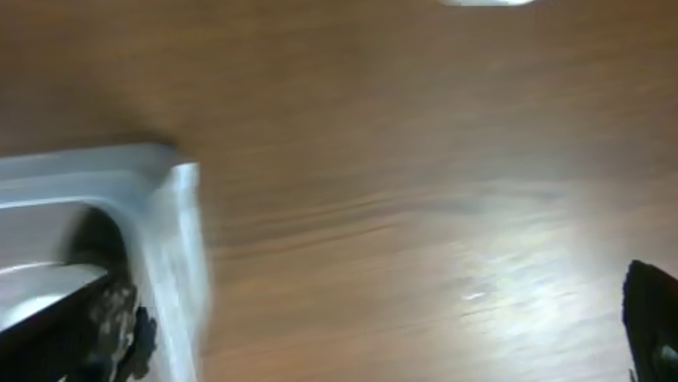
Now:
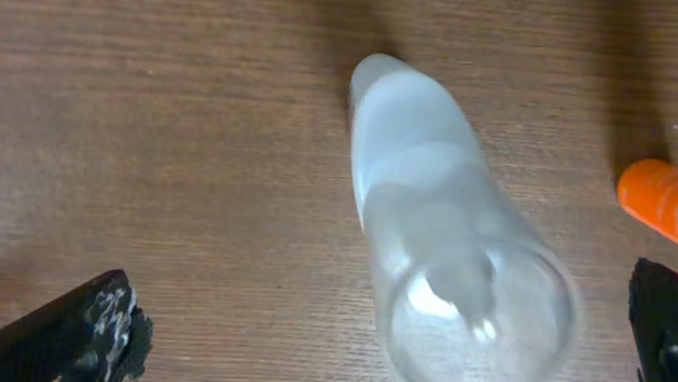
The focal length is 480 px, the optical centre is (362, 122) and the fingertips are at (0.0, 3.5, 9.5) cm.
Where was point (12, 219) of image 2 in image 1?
[178, 90]
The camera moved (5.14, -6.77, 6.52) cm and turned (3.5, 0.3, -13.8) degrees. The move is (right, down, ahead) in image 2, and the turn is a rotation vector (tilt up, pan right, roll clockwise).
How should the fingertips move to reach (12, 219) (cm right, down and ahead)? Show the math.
Match in image 1: (178, 90)
Lens distortion: small
Without the rotation = (178, 90) rotated by (-3.5, -0.3, 13.8) degrees = (185, 76)
Parallax in x = 185 - 12 = 173 px
Pixels from centre = 185 - 362 = -177 px
Depth = (focal length · move right - pixels from centre · move ahead) / parallax = (480 · 5.14 - (-177) · 6.52) / 173 = (2467.2 - (-1154.04)) / 173 = 3621.24 / 173 = 20.9 cm
Right of the camera ≈ -15.5 cm
Down from the camera ≈ 4.3 cm
From the fingertips = (right, down, depth) - fingertips = (-15.5, 4.3, 20.9) - (0.0, 3.5, 9.5) = (-15.5, 0.8, 11.4) cm
Would the fingertips close on that exact spot? no
